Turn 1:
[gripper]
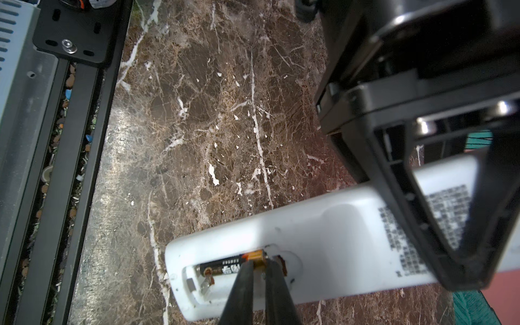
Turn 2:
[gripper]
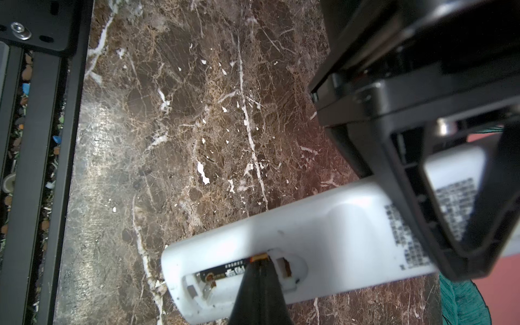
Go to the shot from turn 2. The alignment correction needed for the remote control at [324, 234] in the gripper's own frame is 3 cm to the right and 2 cm up.
